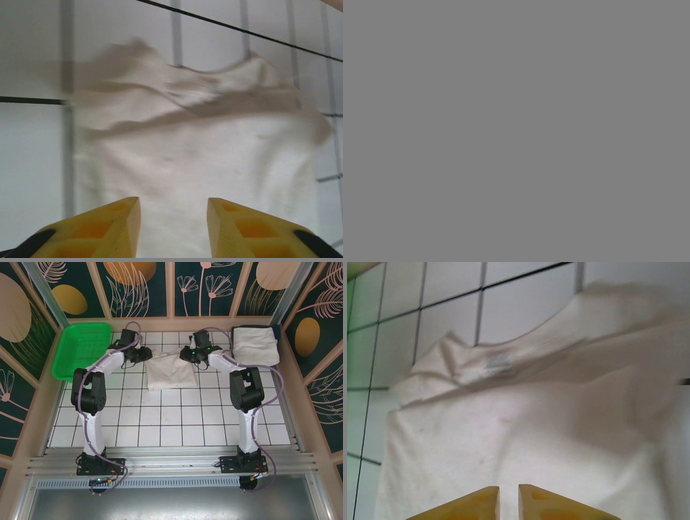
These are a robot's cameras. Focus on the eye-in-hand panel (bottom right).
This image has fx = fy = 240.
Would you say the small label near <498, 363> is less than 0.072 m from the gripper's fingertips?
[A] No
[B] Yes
[A]
